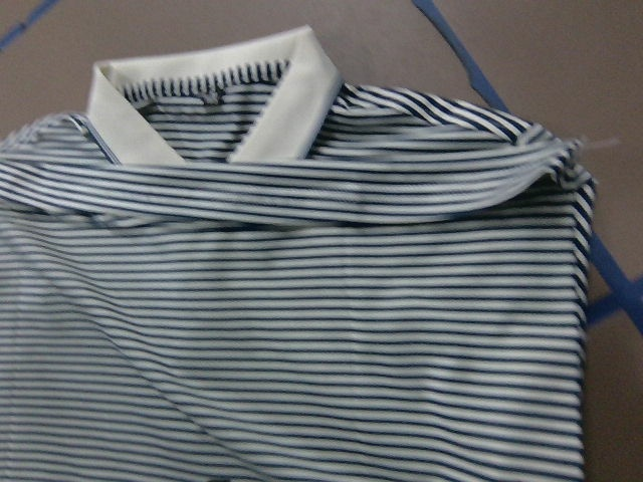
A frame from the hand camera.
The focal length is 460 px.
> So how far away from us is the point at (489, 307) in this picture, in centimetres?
26 centimetres
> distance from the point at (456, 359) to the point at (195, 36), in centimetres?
28 centimetres
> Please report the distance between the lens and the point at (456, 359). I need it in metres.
0.26 metres
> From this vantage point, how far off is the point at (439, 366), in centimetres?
26 centimetres
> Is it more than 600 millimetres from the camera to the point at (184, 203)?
No
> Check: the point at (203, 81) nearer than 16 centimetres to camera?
No
